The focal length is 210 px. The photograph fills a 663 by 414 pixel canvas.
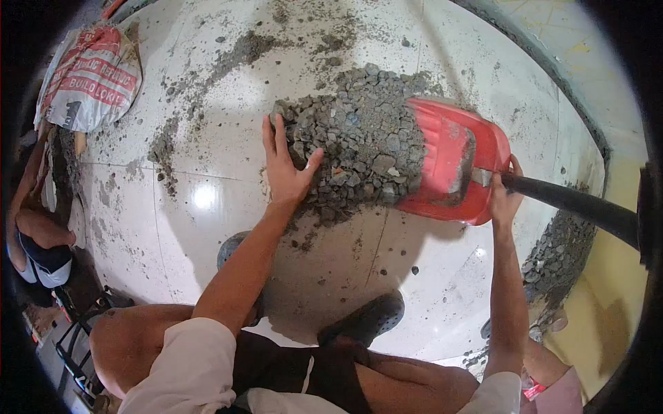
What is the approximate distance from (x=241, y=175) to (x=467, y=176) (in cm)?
50.5

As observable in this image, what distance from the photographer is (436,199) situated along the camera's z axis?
0.430 meters

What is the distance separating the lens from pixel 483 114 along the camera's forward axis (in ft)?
1.210

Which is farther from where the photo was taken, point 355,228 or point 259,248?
point 355,228

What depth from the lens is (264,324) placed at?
0.536 m

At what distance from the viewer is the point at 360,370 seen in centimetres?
31.2

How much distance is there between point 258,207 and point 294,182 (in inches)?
5.23

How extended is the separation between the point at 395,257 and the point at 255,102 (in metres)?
0.468

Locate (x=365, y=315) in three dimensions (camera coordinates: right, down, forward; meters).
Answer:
(0.091, 0.263, 0.517)

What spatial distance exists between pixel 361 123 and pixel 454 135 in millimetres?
215

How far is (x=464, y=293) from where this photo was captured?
0.541m

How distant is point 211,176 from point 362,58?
41.1 cm

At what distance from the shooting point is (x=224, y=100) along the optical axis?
0.360m

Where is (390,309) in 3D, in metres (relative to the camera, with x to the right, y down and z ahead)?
(0.154, 0.240, 0.493)

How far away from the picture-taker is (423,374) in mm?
257

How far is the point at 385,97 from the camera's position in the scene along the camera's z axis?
13.77 inches

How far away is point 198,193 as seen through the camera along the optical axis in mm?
426

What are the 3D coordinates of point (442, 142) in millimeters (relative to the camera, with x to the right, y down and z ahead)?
(239, -158, 389)

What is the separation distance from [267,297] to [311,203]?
0.960 feet
